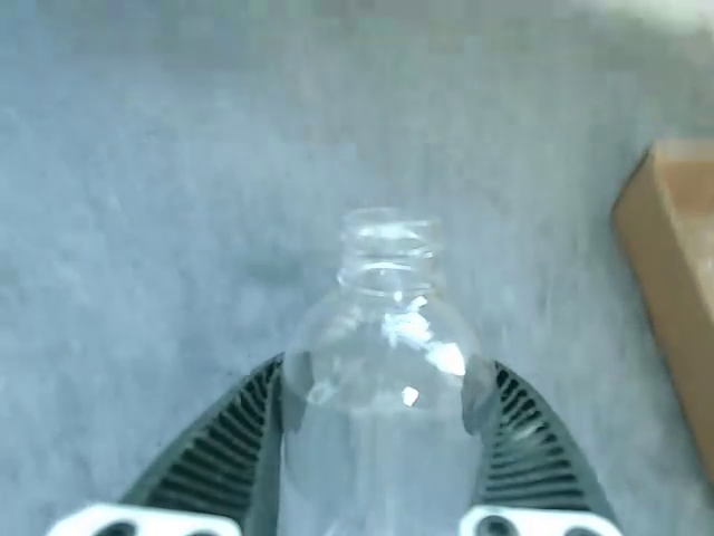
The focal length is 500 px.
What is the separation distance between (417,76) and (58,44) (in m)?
0.23

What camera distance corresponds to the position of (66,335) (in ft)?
0.70

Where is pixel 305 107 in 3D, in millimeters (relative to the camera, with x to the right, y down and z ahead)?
(-37, -93, 291)

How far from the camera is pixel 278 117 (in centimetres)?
28.7

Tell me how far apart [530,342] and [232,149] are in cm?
18.2

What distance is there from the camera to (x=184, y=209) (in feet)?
0.82

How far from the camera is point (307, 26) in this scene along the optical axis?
1.085 ft

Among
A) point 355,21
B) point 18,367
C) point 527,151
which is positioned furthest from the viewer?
point 355,21

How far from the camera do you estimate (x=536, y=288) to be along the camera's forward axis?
0.23m

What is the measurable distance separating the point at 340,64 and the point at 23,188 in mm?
187

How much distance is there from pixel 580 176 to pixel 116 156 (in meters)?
0.25

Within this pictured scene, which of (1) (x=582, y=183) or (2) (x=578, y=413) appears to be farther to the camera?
(1) (x=582, y=183)

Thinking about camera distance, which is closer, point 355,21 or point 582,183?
point 582,183

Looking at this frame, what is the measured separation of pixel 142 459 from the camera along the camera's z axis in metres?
0.19

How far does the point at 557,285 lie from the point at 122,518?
206 millimetres

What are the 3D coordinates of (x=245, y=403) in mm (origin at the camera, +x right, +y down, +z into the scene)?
(-25, 27, 101)

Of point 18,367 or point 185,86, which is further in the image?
point 185,86

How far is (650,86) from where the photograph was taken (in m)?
0.31

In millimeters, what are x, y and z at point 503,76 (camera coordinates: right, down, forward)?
(82, -118, 310)

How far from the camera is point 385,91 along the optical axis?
0.986ft

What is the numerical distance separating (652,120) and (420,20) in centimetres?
15.8

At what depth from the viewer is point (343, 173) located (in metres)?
0.27

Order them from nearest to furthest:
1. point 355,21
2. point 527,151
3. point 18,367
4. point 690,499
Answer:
point 690,499 → point 18,367 → point 527,151 → point 355,21
